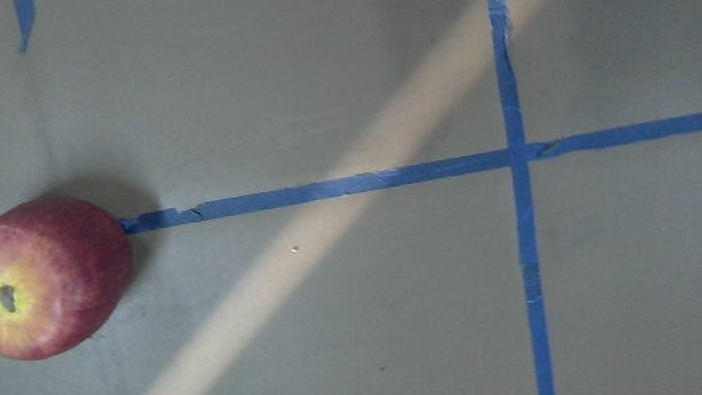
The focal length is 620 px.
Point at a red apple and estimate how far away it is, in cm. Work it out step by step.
Location: (43, 273)
Edge pixels: (2, 215), (85, 339)
Span in the image = sqrt((85 - 2)**2 + (339 - 215)**2) = 149 px
Actual span ~ 6.8 cm
Distance = focal length * actual span / span in the image = 620 * 6.8 / 149 = 28.3 cm
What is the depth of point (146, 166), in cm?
33.2
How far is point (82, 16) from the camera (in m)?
0.316
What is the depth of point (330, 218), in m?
0.340
